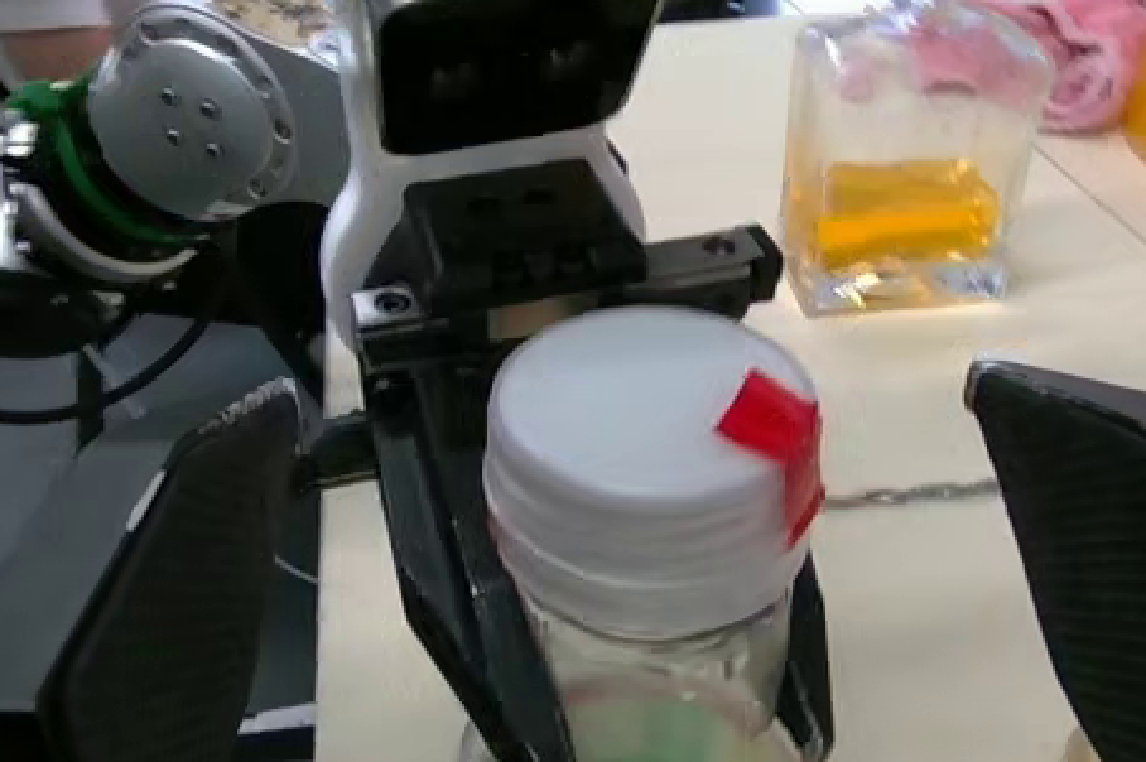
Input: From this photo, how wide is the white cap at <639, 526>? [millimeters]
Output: It's about 31 mm across.
